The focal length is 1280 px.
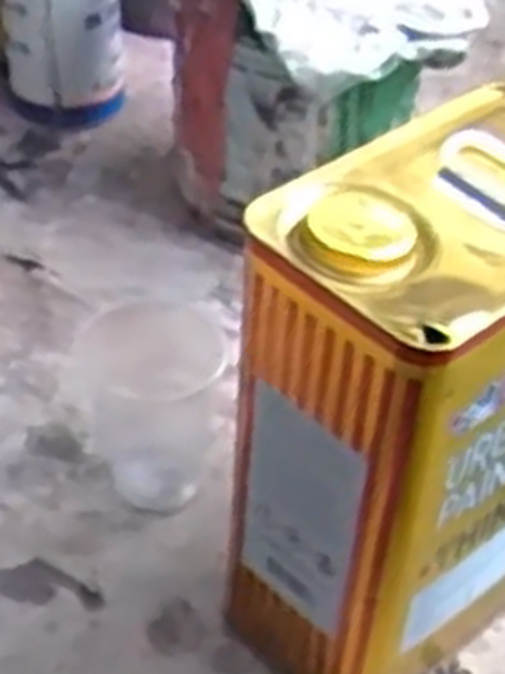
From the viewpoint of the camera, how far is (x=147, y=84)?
1.027 meters

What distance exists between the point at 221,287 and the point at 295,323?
1.173ft

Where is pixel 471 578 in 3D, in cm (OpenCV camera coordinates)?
(10.3, 11.4, 59.2)

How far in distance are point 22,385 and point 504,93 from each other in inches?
13.84

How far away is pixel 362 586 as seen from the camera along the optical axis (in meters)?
0.541

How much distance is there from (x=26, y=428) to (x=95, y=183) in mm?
246

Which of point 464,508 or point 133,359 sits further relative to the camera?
point 133,359

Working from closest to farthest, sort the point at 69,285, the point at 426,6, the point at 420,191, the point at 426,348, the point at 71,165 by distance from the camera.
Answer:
the point at 426,348, the point at 420,191, the point at 426,6, the point at 69,285, the point at 71,165

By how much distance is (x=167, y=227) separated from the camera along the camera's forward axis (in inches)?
35.37

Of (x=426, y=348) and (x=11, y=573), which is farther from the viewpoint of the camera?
(x=11, y=573)

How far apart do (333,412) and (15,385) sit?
1.085 feet

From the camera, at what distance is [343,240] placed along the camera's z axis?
48.9cm

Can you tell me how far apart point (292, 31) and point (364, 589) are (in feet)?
1.126

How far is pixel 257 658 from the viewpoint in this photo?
635 mm

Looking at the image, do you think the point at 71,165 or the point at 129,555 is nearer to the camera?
the point at 129,555

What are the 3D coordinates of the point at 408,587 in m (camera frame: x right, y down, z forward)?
(0.067, 0.108, 0.541)

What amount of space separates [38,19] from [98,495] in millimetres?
367

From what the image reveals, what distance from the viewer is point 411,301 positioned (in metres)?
0.470

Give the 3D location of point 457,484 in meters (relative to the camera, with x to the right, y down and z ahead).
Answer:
(0.083, 0.060, 0.514)

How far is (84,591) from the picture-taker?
0.668 metres

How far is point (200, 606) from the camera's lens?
26.00 inches

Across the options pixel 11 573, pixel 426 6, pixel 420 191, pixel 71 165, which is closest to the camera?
pixel 420 191

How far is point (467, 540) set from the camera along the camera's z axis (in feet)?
1.823
